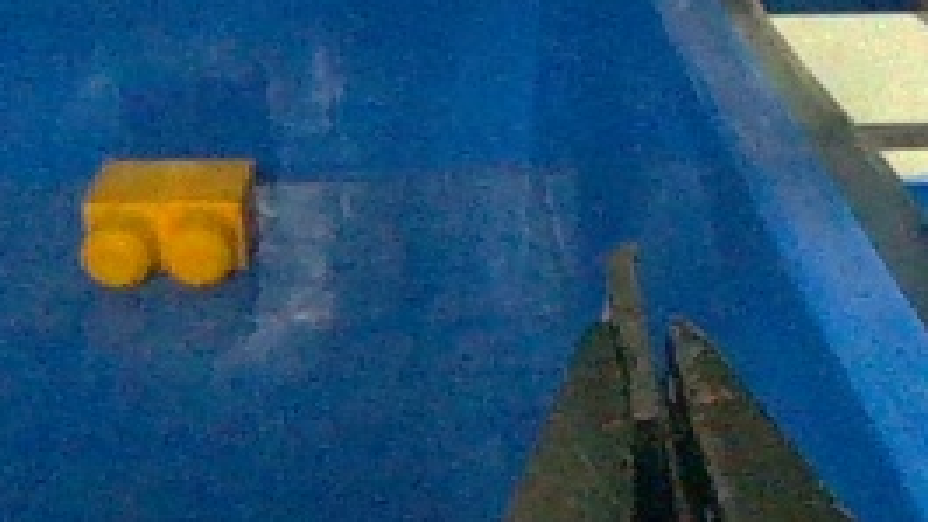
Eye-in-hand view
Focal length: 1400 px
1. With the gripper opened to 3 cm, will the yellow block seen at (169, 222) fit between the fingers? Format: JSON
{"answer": false}
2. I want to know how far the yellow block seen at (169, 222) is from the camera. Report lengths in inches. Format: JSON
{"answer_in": 21.9}
